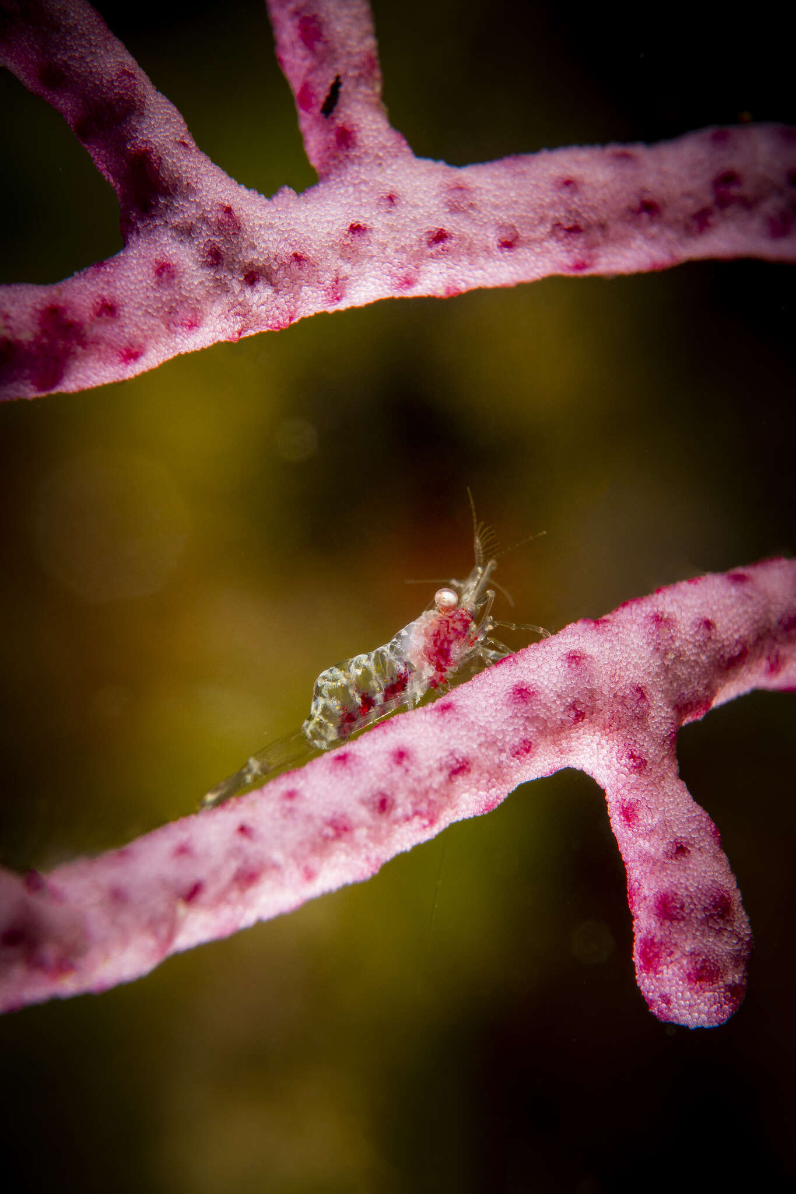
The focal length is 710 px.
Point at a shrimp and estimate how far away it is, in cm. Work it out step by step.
Location: (394, 671)
Opposite edges: (203, 807), (542, 533)
Size in the image = √((542 - 203)² + (807 - 533)²) = 436 px
Real size ≈ 2.0 cm
Depth = focal length × real size / size in the image = 710 × 2.0 / 436 = 3.3 cm
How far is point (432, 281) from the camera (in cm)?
2.8
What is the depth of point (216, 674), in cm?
3.0
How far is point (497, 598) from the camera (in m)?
0.03
